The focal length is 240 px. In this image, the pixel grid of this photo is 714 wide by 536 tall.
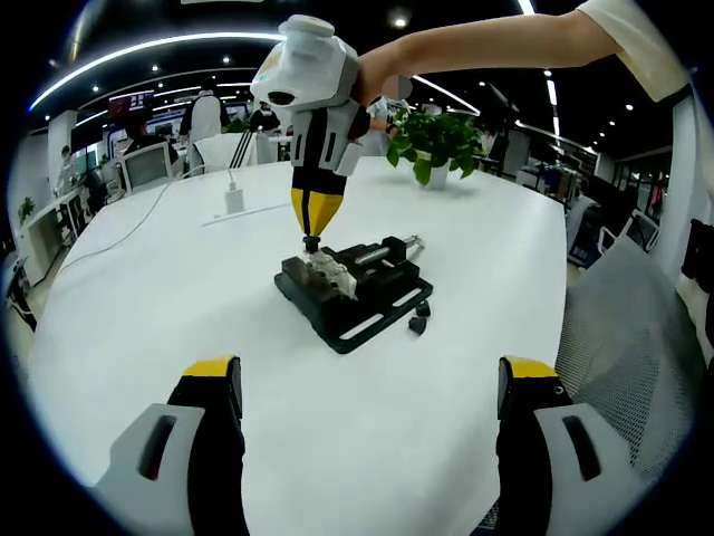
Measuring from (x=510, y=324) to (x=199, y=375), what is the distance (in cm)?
29.7

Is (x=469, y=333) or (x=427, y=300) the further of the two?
(x=427, y=300)

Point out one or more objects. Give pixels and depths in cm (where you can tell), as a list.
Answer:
- vise [368, 293]: 22.9 cm
- mesh chair [636, 336]
- cable [160, 198]

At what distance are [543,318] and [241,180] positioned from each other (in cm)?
88.6

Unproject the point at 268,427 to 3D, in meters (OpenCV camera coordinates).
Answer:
(-0.068, 0.118, 0.126)

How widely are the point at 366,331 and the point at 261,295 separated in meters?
0.12

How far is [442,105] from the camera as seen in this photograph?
15.385ft

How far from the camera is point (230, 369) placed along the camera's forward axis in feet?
0.28

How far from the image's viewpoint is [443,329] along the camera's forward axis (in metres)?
0.23

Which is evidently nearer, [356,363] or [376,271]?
[356,363]

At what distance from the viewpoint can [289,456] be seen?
11.0 centimetres

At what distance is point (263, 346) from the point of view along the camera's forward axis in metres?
0.19

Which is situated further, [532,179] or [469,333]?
[532,179]

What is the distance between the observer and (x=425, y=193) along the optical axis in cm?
71.5

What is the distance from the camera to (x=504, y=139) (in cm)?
154.5

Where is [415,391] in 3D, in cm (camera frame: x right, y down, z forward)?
(4.1, 10.6, 16.6)

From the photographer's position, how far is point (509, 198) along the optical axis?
91.9 centimetres

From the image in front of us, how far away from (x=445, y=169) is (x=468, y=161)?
0.08 m
